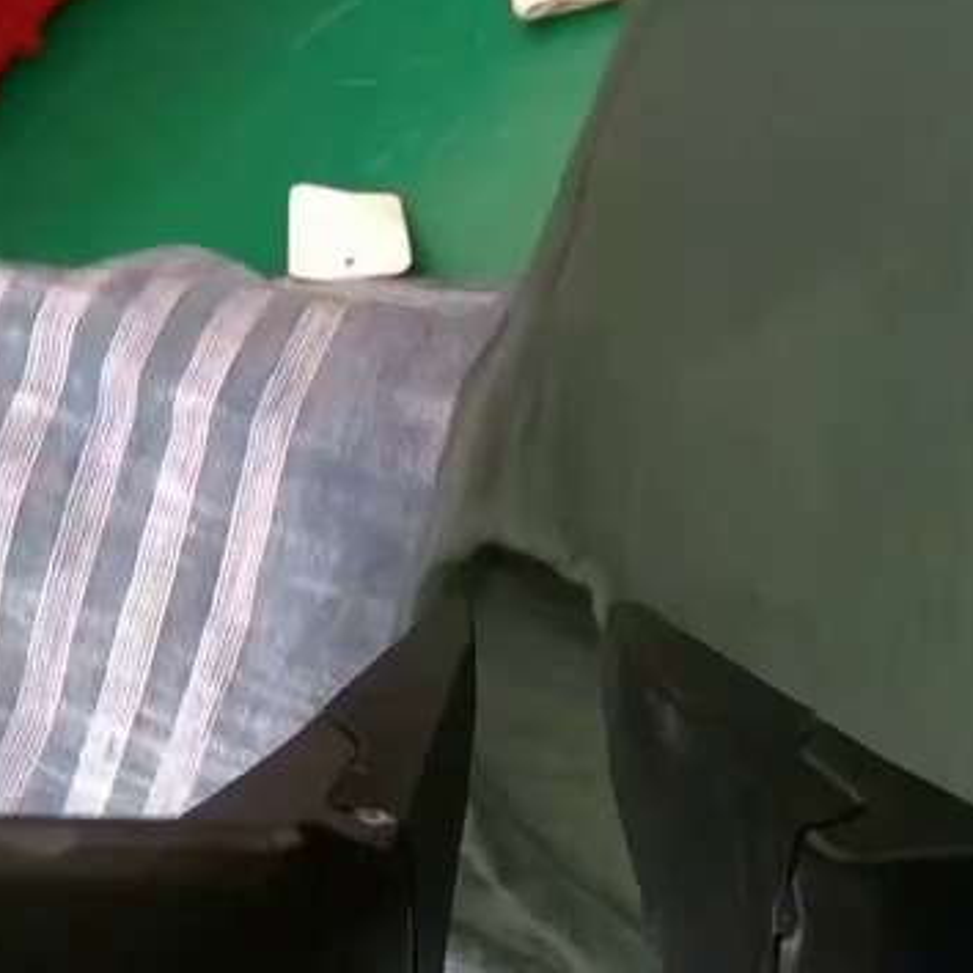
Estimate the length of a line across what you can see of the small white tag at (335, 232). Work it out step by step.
Real size ≈ 3.8 cm
Edges: (289, 232), (405, 232)
Apparent size = 405 - 289 = 116 px
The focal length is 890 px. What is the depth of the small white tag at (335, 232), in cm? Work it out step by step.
Depth = focal length × real size / apparent size = 890 × 3.8 / 116 = 29.2 cm
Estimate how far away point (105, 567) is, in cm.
17.8
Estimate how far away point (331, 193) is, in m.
0.290
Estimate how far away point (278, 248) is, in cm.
29.7
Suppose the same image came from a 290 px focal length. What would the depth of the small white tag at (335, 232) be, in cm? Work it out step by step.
Depth = focal length × real size / apparent size = 290 × 3.8 / 116 = 9.5 cm
